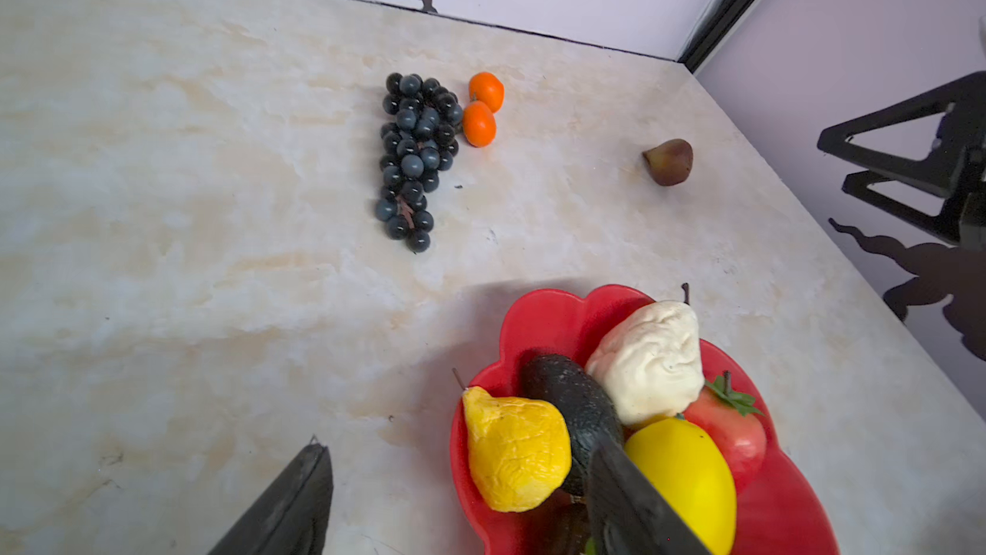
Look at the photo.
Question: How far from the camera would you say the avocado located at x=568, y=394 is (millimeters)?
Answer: roughly 244 mm

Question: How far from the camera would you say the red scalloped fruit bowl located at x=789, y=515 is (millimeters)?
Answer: roughly 266 mm

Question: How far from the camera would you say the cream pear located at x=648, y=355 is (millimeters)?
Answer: roughly 259 mm

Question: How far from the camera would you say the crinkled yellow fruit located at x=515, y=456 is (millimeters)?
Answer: roughly 194 mm

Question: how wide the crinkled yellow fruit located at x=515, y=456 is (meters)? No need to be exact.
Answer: roughly 0.05 m

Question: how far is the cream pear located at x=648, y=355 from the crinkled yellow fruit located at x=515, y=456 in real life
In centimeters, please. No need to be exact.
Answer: roughly 12 cm

